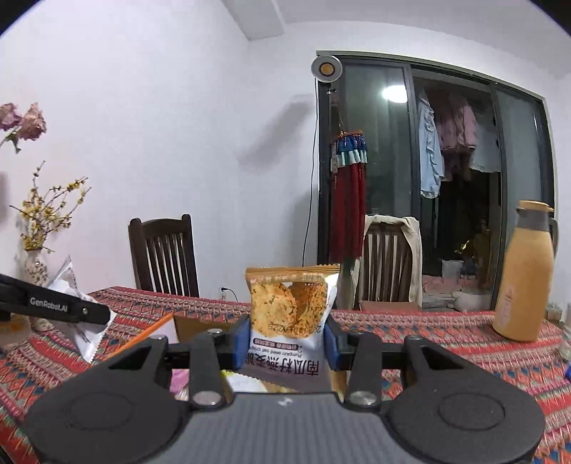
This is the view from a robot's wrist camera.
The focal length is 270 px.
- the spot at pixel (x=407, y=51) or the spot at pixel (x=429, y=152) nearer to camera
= spot at pixel (x=407, y=51)
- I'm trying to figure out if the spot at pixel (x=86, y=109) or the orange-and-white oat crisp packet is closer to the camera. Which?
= orange-and-white oat crisp packet
